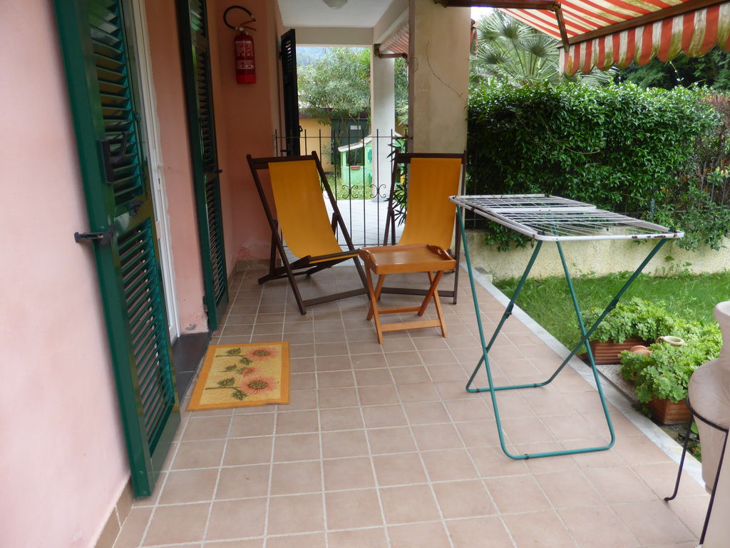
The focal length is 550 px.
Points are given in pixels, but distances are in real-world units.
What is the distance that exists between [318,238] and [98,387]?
9.47 ft

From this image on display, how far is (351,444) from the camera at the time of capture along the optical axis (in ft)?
8.15

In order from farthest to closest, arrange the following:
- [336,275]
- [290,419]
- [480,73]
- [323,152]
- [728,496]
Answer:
[323,152], [480,73], [336,275], [290,419], [728,496]

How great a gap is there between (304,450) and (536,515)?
0.99 m

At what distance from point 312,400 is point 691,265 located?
16.7 feet

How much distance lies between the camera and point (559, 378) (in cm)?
309

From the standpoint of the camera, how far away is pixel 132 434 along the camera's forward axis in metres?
2.00

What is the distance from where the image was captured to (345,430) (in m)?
2.59

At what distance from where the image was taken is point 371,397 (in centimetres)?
291

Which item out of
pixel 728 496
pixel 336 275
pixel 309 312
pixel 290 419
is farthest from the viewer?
pixel 336 275

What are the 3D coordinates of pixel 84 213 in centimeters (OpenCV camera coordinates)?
(-87, -19, 173)

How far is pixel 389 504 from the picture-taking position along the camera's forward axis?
82.5 inches

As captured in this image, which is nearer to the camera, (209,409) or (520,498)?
(520,498)

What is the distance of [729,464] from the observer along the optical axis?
1514 mm

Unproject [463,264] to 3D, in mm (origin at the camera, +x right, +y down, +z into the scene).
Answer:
(962, -94, 5402)

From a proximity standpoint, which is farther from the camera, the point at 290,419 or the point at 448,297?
the point at 448,297

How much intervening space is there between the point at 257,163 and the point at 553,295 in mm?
3007

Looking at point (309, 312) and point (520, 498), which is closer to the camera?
point (520, 498)

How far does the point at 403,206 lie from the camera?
230 inches

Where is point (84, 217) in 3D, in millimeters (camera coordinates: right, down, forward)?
(-874, -174, 1727)

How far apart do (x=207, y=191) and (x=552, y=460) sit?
9.25 feet

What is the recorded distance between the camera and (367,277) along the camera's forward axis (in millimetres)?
3840

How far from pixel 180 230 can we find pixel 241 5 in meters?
2.38
